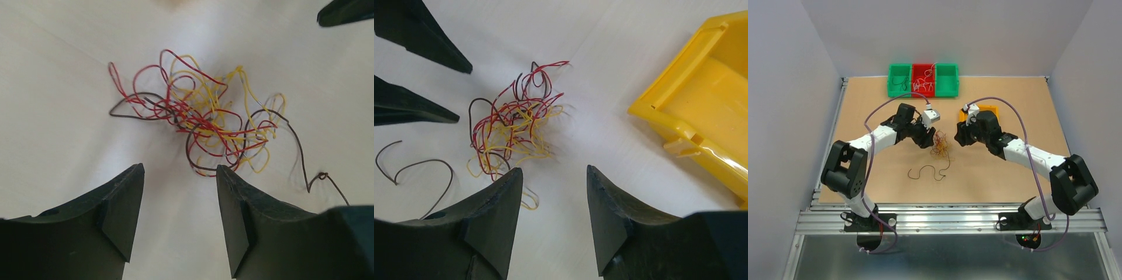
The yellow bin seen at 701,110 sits 23.5 centimetres from the camera.
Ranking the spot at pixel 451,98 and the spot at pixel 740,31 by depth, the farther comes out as the spot at pixel 451,98.
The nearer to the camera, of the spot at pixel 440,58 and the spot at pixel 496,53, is the spot at pixel 440,58.
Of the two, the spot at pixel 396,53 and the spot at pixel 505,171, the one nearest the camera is the spot at pixel 505,171.
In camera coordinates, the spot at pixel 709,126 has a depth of 23.2 centimetres.
